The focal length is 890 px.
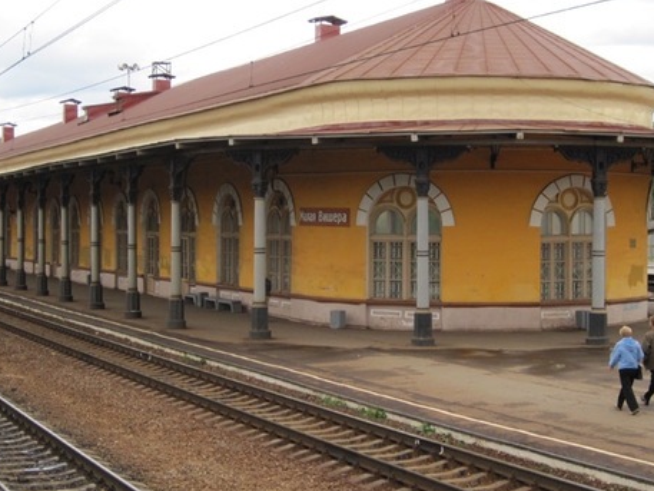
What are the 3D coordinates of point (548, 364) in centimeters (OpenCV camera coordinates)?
(380, 203, 1540)

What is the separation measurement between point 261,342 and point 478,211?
541 cm

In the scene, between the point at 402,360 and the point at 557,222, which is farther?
the point at 557,222

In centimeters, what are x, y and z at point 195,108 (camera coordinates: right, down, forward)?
(-450, -470, 3026)

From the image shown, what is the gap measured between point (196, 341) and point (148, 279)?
11.8 m

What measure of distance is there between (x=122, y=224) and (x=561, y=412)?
23344mm

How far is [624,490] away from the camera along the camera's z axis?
27.7 feet

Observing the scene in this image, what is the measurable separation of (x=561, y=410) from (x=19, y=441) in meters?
6.85

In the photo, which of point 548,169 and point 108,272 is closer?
point 548,169

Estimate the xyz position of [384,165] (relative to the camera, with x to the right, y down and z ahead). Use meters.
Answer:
(1.25, -1.76, 19.46)

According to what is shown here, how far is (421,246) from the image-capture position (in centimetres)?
1739

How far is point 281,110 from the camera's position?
2354cm

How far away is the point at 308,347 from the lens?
1758 cm

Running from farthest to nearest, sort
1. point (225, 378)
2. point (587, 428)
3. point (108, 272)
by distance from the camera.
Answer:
point (108, 272), point (225, 378), point (587, 428)

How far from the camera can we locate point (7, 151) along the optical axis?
53.7 m

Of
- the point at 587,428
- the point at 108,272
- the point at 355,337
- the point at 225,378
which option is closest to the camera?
the point at 587,428

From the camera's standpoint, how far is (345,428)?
11064mm

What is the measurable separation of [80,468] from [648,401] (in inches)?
286

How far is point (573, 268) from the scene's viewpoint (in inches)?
780

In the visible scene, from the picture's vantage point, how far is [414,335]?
57.7 feet

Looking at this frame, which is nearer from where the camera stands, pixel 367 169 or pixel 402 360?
pixel 402 360

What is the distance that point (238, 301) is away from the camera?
78.1 feet

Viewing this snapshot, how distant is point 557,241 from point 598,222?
2246 mm
